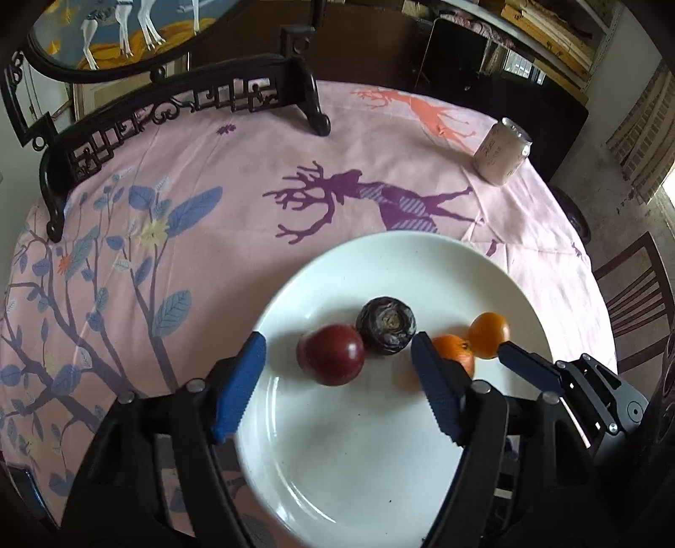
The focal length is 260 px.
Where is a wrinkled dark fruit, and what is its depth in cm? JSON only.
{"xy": [386, 326], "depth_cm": 16.2}
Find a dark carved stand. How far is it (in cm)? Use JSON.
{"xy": [218, 77], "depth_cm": 22.0}
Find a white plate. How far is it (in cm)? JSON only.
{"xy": [379, 484], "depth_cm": 12.9}
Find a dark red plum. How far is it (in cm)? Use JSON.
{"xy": [331, 355], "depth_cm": 13.4}
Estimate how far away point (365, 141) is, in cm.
30.2
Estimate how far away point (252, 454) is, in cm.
10.9
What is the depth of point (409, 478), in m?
0.133
